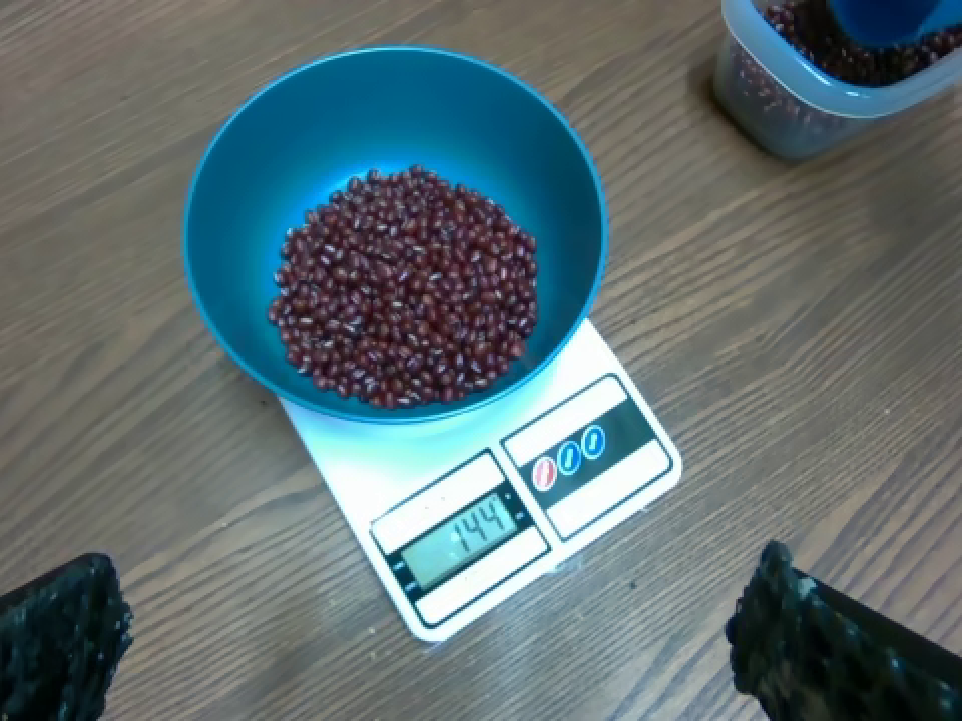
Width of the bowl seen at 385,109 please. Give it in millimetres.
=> about 168 mm
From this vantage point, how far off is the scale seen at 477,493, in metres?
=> about 0.308 m
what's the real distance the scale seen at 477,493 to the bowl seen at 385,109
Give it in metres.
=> about 0.188 m
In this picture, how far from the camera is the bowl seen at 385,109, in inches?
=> about 12.2 in
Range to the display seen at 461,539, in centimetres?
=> about 30.4 cm
